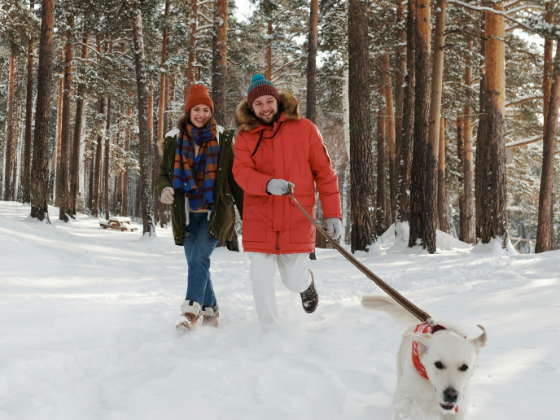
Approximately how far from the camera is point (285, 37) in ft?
68.3

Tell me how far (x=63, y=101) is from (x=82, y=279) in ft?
45.9

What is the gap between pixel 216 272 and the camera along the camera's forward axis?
8.63 metres

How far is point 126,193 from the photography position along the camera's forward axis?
35.2 metres

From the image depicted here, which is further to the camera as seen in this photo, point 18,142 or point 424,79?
point 18,142

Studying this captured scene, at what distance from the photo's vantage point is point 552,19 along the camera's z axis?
1385 centimetres

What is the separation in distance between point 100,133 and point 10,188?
57.9ft

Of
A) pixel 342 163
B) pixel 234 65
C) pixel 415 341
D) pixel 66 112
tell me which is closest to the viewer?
pixel 415 341

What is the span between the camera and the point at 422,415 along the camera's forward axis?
2167mm

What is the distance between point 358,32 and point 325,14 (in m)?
3.37

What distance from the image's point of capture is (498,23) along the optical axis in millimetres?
11291

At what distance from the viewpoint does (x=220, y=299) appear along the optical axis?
5.94 m

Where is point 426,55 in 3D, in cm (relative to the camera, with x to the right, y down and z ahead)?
(358, -379, 1198)

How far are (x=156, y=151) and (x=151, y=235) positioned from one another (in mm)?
9044

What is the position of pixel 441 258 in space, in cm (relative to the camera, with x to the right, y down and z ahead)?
(354, 106, 1074)

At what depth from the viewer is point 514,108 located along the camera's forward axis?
65.5 feet

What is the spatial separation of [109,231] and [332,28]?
10.6 meters

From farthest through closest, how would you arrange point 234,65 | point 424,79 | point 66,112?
point 234,65, point 66,112, point 424,79

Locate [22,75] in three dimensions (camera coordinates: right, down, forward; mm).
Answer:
(-14876, -7785, 28323)

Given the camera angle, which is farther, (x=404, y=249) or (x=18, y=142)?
(x=18, y=142)

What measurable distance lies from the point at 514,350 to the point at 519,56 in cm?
1770

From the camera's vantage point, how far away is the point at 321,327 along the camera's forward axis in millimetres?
4310

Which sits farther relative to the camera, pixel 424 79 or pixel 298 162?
pixel 424 79
